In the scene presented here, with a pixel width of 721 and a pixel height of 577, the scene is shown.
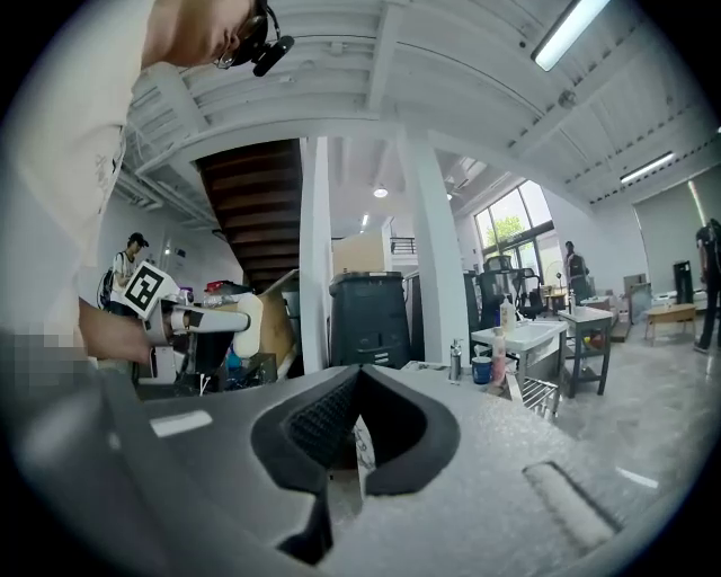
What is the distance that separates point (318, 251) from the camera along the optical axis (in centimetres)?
139.0

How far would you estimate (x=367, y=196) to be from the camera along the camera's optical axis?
6.04m

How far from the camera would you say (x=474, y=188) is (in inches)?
199.67

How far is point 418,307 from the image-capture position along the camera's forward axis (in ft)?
4.87

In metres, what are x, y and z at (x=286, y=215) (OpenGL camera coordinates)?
(-0.982, 0.913, -2.058)

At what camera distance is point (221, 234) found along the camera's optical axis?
2767mm

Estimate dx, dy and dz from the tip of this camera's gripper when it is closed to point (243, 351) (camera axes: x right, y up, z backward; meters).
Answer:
(-0.167, -0.045, -0.108)

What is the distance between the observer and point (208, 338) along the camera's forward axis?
205mm

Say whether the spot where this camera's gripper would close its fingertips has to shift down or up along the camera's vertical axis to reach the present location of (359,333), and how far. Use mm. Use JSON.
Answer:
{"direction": "down", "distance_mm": 273}

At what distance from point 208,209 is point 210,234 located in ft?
3.21

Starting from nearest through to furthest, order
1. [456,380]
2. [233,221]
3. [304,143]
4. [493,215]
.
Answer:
1. [456,380]
2. [304,143]
3. [233,221]
4. [493,215]

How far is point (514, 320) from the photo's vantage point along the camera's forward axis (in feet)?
3.57

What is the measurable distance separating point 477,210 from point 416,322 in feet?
22.29

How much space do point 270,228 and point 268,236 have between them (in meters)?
0.12

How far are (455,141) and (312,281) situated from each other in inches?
76.38

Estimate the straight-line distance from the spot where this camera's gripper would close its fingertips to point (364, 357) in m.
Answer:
1.08

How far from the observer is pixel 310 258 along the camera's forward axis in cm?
113.1

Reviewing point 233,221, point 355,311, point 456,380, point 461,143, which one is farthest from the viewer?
point 233,221

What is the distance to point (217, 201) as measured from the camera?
1719mm

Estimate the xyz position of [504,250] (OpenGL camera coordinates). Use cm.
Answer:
(504.1, 120.7, -493.1)

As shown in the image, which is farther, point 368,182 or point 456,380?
point 368,182

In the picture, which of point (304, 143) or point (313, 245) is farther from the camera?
point (304, 143)

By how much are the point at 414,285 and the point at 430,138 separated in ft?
4.88

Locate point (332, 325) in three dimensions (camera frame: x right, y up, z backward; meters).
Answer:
(-0.216, -0.307, -1.274)

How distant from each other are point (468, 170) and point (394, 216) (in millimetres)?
3295

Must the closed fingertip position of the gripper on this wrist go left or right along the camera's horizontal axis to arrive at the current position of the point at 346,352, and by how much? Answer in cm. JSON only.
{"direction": "left", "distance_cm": 9.5}
